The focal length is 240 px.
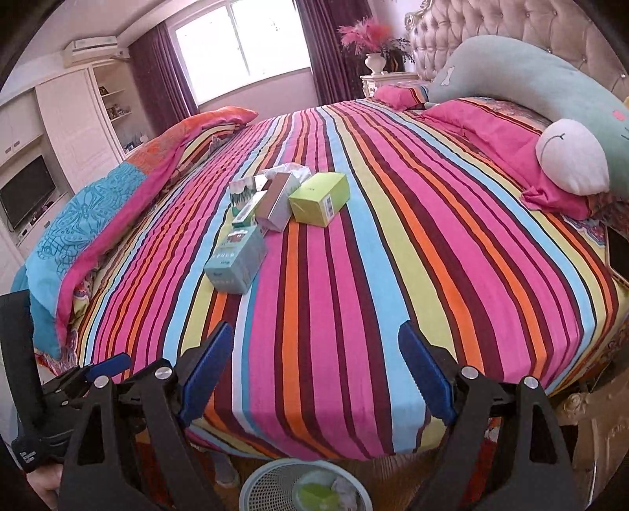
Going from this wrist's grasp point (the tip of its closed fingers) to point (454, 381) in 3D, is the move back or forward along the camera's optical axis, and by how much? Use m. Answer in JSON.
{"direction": "back", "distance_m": 0.064}

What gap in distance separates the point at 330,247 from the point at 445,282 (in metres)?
0.155

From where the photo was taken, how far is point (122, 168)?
56.5 cm

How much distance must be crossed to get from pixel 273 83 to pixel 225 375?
3052mm

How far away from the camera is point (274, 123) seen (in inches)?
47.29

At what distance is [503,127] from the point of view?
38.9 centimetres

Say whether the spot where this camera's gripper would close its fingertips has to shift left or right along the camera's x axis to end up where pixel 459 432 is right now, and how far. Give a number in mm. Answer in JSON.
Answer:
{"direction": "right", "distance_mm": 38}

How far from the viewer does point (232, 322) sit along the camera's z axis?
26.7cm

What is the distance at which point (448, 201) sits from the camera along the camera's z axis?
33.5 cm

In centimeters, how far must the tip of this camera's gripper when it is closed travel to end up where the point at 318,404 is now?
11.2

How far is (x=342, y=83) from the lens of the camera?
2202 millimetres

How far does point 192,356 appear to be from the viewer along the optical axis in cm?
8.1

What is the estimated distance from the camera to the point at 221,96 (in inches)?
91.24

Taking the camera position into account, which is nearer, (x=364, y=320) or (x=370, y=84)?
(x=364, y=320)

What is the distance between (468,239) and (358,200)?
189 mm

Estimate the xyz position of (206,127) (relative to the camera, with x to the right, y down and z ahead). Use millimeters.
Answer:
(-526, -620, 926)

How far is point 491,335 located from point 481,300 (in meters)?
0.042

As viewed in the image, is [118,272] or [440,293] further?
[118,272]

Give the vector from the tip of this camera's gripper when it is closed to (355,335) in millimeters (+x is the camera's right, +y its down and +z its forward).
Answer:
(36, 37, 94)

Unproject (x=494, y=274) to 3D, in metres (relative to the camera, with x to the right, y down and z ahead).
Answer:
(0.203, 0.017, 0.222)

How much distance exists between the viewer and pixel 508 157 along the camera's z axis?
1.182 ft

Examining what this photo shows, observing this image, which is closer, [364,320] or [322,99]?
[364,320]

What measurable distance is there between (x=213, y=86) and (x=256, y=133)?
2.211 m

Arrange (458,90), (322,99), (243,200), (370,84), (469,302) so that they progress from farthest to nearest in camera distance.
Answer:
(322,99) > (370,84) > (458,90) > (243,200) > (469,302)

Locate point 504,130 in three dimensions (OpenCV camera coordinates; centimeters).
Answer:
(44.9, -30.8, 38.2)

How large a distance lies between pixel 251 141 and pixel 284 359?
97.9cm

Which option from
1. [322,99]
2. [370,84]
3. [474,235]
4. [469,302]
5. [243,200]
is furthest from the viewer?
[322,99]
